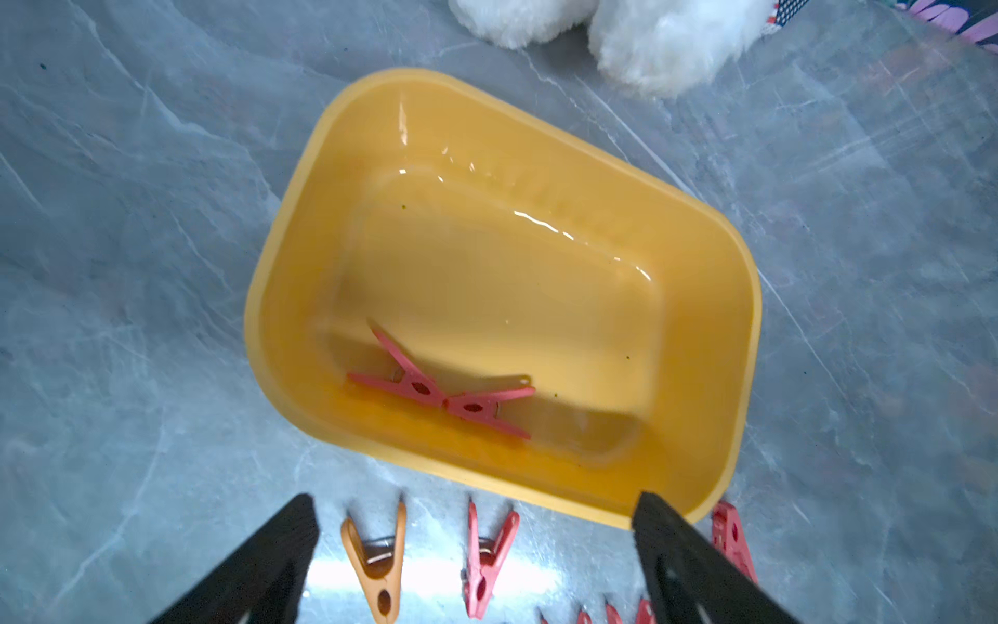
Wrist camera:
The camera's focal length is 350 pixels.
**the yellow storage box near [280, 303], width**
It measures about 167 millimetres.

